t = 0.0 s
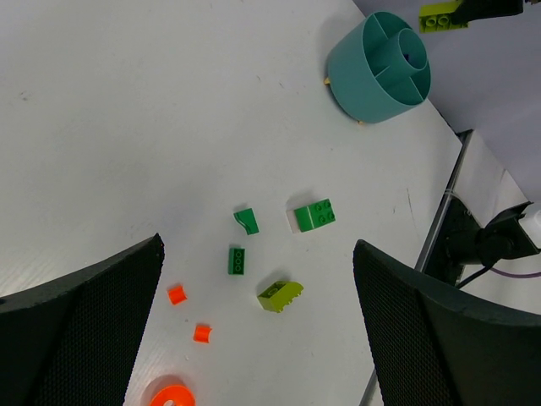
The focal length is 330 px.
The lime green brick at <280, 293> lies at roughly 39cm from the camera.
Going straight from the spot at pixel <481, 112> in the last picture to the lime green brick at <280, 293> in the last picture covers 59cm.
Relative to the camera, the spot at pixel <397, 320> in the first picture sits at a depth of 10cm.
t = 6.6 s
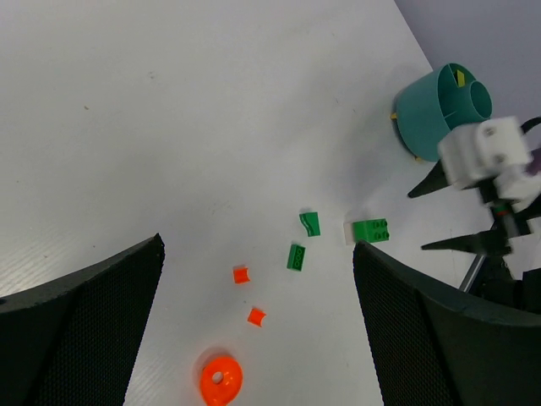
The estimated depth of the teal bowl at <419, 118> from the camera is 52cm.
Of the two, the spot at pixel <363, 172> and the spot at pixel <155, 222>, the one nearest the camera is the spot at pixel <155, 222>.
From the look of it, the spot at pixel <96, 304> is 9cm from the camera.
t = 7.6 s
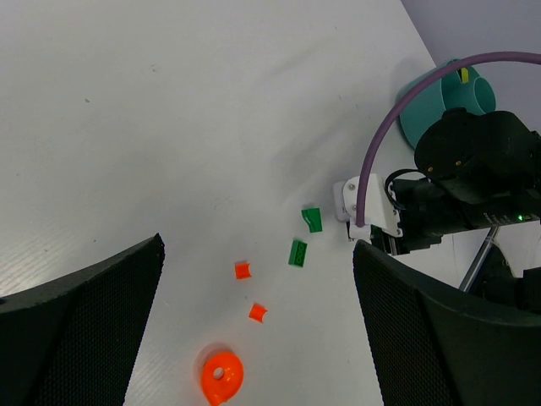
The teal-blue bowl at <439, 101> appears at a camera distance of 49cm.
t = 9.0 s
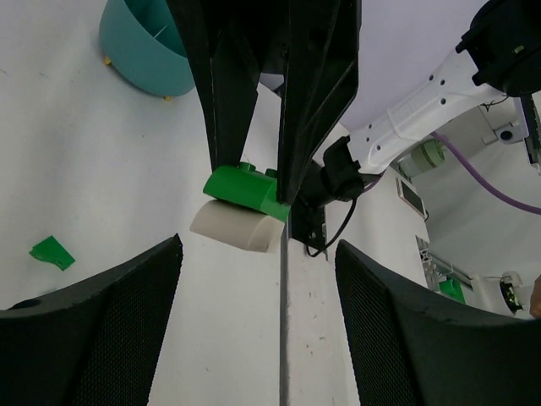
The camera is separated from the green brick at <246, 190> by 15cm.
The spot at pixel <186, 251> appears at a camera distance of 41cm.
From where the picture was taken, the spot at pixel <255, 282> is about 46cm away.
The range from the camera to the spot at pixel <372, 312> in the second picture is 12cm.
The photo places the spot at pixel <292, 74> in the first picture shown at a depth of 50cm.
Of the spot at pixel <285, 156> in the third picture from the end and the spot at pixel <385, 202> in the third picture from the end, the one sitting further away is the spot at pixel <385, 202> in the third picture from the end.
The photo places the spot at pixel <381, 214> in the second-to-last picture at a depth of 31cm.
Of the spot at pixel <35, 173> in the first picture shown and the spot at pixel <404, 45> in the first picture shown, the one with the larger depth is the spot at pixel <404, 45> in the first picture shown.
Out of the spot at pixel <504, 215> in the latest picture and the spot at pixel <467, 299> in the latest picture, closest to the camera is the spot at pixel <467, 299> in the latest picture.
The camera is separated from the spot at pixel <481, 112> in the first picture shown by 68cm.
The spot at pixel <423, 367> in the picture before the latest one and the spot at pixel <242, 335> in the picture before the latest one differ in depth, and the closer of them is the spot at pixel <423, 367> in the picture before the latest one.
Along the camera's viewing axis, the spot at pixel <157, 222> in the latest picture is 39cm out.
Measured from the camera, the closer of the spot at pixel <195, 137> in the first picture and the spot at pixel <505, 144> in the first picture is the spot at pixel <195, 137> in the first picture.
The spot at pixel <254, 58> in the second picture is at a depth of 45cm.
